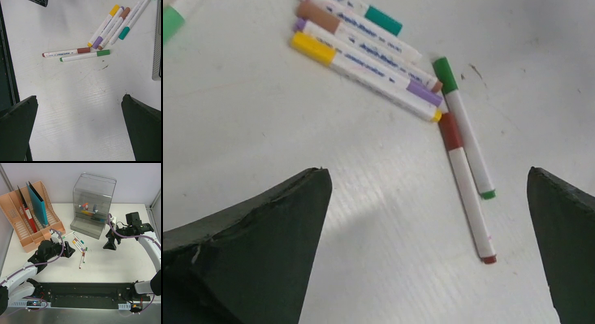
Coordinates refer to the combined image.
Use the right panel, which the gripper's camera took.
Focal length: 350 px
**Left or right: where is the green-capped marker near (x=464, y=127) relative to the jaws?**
right

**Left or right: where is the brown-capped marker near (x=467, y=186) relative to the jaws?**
right

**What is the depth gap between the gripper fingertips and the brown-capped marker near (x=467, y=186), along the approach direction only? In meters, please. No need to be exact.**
0.07

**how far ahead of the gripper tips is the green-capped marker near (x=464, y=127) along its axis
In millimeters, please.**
106

